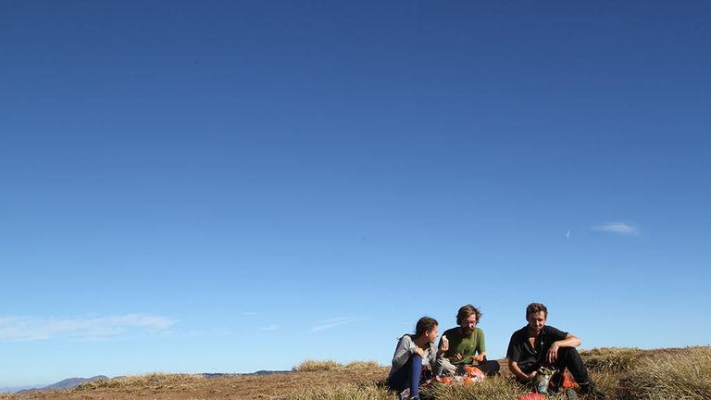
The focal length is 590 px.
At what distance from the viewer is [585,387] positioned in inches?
300

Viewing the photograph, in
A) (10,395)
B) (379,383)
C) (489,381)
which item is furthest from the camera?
(10,395)

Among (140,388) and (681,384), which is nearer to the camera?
(681,384)

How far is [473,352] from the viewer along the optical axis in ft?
31.4

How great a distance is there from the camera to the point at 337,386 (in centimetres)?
901

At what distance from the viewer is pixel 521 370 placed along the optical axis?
8.07 metres

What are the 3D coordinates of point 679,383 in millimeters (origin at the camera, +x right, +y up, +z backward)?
(3744, -2127, -6840)

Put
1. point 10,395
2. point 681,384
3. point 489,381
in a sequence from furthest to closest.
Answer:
point 10,395 > point 489,381 > point 681,384

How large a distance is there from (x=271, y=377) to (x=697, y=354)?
36.0 ft

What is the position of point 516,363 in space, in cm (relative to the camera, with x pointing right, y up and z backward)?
(220, -224, -810)

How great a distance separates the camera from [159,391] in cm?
1371

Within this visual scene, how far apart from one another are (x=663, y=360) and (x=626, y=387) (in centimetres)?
125

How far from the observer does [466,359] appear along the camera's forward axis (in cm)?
944

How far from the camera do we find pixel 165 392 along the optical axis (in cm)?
1355

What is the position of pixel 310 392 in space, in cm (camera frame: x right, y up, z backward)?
(-65, -279, -859)

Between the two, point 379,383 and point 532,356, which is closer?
point 532,356

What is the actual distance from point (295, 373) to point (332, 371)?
1229 millimetres

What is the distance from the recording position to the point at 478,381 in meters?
8.17

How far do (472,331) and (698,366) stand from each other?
3268 millimetres

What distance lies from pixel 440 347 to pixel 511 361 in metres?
1.32

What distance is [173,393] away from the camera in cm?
1330

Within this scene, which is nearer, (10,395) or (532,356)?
(532,356)

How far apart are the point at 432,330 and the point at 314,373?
8.59m
